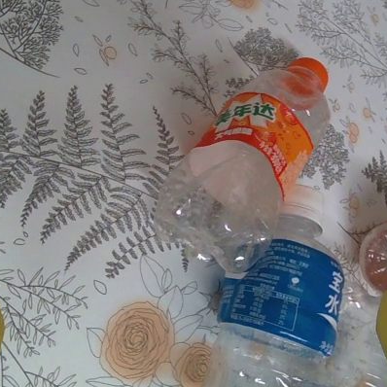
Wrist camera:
the orange-labelled bottle at 257,146 from fingertips, gripper axes: Right 3.4 centimetres, then up 0.3 centimetres, then forward 10.1 centimetres
the blue-labelled bottle at 286,305 side relative to gripper (left/right): Right
jaw tips to the blue-labelled bottle at 286,305 forward along the approach axis: 6.3 centimetres
